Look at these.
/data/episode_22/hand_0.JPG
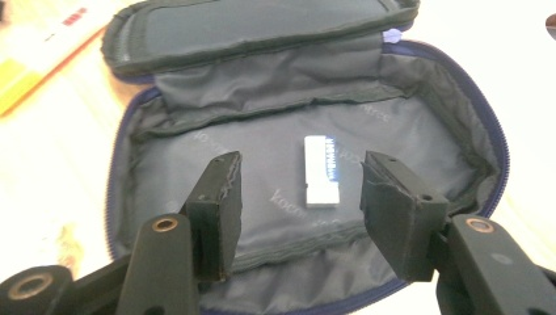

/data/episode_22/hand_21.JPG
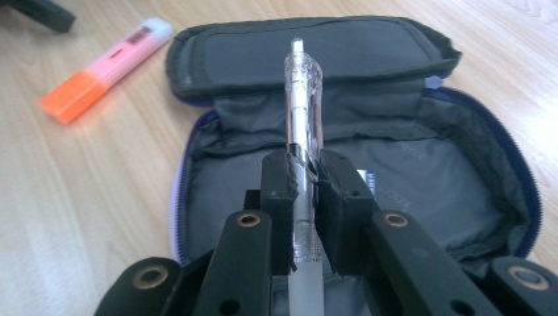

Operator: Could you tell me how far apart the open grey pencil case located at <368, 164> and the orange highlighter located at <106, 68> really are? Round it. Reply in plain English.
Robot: I get 21cm.
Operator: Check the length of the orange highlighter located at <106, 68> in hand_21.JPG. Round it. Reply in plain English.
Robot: 12cm, roughly.
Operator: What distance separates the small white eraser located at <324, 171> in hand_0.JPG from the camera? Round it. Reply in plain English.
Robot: The small white eraser located at <324, 171> in hand_0.JPG sits about 16cm away.
